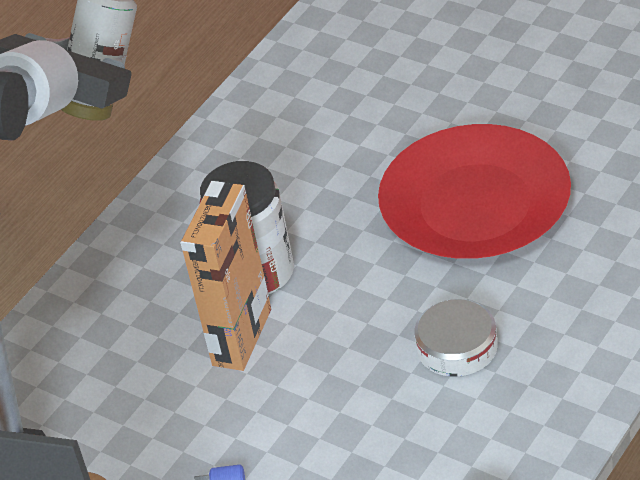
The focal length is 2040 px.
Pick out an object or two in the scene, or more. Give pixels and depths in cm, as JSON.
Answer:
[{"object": "plate", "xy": [474, 191], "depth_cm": 229.5}]

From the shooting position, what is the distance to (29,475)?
61.06 inches

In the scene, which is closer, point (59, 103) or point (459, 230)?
point (59, 103)

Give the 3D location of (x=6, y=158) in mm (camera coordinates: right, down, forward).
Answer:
(-582, -151, 3783)

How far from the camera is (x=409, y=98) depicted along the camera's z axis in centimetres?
242.7

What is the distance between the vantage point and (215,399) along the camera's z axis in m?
2.134

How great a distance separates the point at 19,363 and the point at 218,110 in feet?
1.422

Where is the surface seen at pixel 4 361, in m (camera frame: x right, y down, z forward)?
(-0.291, 0.112, 1.877)

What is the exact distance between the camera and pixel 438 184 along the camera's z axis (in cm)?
231.1

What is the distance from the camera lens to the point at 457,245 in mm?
2233

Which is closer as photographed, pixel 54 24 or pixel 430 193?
pixel 430 193

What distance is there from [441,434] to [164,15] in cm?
210.6

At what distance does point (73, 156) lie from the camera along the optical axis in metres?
3.762

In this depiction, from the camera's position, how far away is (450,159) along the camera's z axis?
2.331m

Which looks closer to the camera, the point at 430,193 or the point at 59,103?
the point at 59,103

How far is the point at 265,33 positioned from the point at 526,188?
172.1 centimetres

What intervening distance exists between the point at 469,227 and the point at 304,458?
1.163 ft

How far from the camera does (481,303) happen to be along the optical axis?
218.0 cm
